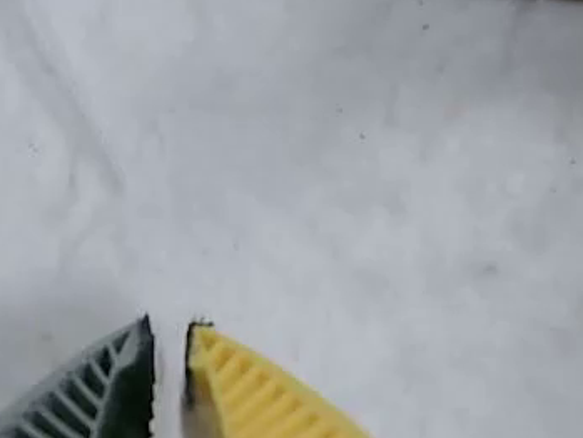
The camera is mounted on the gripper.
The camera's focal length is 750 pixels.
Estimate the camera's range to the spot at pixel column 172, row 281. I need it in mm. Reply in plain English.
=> The z-distance from the camera to the spot at pixel column 172, row 281 is 192 mm.
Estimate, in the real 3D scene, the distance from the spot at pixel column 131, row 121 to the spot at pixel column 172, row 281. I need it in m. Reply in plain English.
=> From the spot at pixel column 131, row 121 to the spot at pixel column 172, row 281 it is 0.047 m.
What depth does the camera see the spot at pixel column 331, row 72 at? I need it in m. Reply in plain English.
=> The distance between the lens and the spot at pixel column 331, row 72 is 0.211 m.
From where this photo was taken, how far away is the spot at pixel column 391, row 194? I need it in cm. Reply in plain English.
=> The distance between the lens and the spot at pixel column 391, row 194 is 20.2 cm.
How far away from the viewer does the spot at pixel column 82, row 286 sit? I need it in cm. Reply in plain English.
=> From where the picture was taken, the spot at pixel column 82, row 286 is about 19.1 cm away.
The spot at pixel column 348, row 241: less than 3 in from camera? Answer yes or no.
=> no
